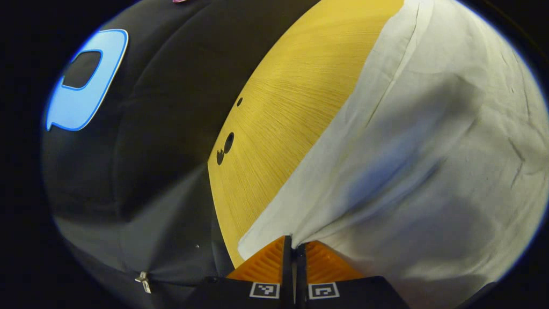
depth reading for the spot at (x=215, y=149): 46.7 cm
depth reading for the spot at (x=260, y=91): 32.2 cm
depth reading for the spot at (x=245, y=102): 36.9 cm
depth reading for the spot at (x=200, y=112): 40.6 cm
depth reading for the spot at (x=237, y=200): 26.3 cm
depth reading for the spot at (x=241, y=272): 7.8 cm
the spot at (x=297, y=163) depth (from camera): 17.3 cm
